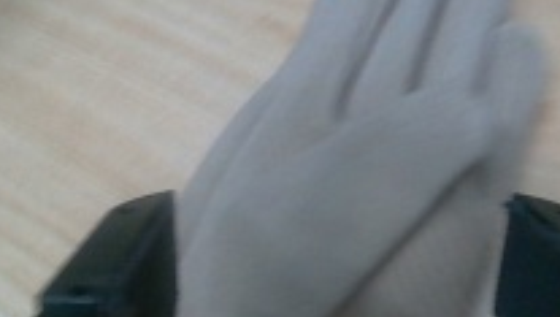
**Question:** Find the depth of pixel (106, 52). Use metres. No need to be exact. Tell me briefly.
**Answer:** Pixel (106, 52) lies at roughly 0.21 metres from the camera.

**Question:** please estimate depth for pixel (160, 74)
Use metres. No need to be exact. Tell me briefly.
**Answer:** Pixel (160, 74) appears at a camera distance of 0.20 metres.

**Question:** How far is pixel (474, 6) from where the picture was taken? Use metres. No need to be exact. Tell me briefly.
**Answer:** From where the picture was taken, pixel (474, 6) is about 0.18 metres away.

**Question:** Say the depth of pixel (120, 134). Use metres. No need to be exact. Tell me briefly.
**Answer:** Along the camera's viewing axis, pixel (120, 134) is 0.19 metres out.

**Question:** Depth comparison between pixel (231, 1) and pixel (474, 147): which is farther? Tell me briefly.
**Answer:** As for pixel (231, 1) and pixel (474, 147), the farther away is pixel (231, 1).

